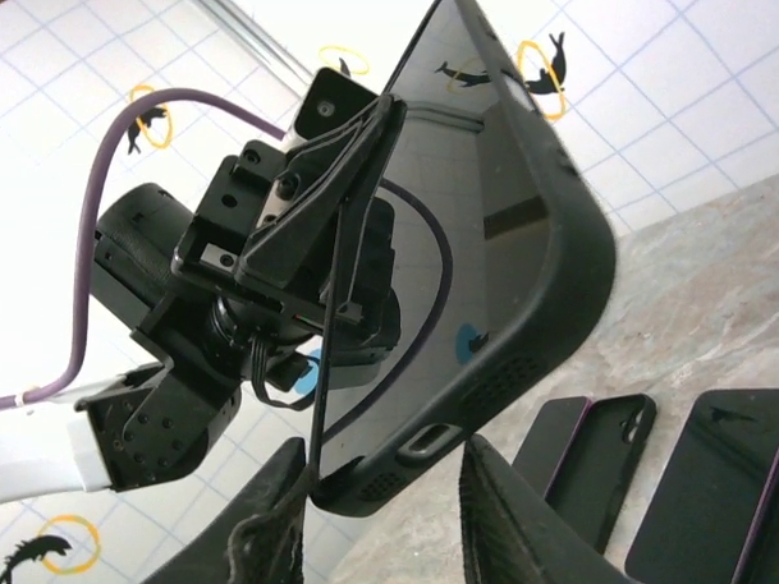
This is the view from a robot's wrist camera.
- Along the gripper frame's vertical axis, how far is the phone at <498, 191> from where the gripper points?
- Move 2.0 in up.
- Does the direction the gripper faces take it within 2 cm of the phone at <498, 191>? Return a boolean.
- False
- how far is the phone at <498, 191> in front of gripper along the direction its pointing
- 0.3 in along the approach axis.
